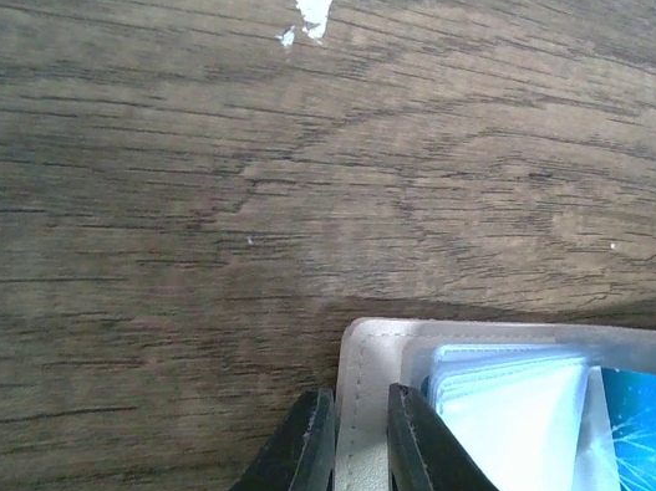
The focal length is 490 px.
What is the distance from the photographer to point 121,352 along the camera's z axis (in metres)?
0.085

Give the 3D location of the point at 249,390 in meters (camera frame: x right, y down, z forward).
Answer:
(-0.015, 0.028, 0.094)

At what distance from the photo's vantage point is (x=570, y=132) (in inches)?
4.93

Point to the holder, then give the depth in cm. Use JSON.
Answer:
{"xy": [371, 342], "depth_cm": 10.1}

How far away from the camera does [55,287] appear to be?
0.082 metres

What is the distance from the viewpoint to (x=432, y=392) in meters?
0.104

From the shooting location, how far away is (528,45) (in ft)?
0.393

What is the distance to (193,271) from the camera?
0.090 m

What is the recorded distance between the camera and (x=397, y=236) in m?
0.106

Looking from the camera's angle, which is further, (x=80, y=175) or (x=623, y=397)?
(x=623, y=397)

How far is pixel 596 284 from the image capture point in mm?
129

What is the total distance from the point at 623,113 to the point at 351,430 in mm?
115

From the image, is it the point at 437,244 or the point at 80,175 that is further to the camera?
the point at 437,244

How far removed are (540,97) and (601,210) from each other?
3.6cm

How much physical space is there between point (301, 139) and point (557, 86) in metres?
0.073

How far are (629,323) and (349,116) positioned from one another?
10.1 centimetres

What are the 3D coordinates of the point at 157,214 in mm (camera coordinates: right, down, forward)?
(-30, -5, 88)

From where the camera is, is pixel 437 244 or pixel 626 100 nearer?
pixel 437 244
